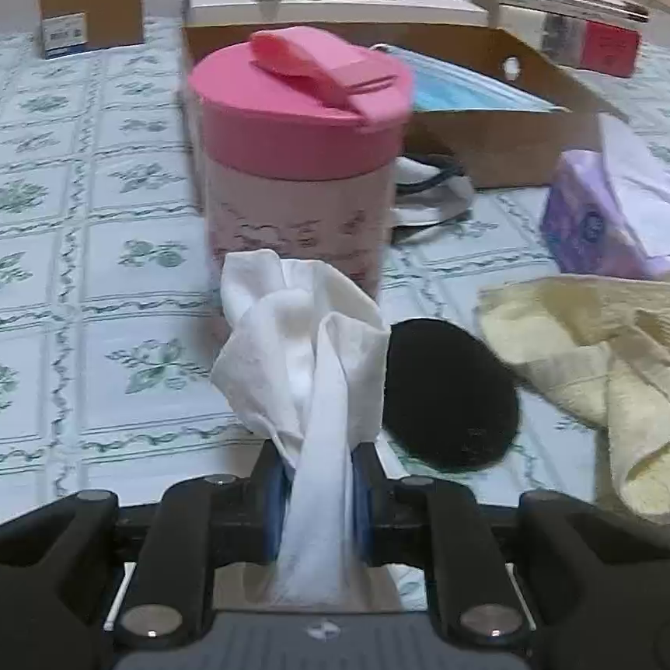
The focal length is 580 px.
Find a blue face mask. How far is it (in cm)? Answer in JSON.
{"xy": [443, 85], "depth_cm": 50.0}
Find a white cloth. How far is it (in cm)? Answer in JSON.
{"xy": [300, 366], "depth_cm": 14.3}
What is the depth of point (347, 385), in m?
0.139
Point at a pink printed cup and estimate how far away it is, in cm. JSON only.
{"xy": [305, 113], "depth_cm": 18.9}
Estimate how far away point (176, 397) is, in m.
0.259
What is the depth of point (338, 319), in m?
0.147
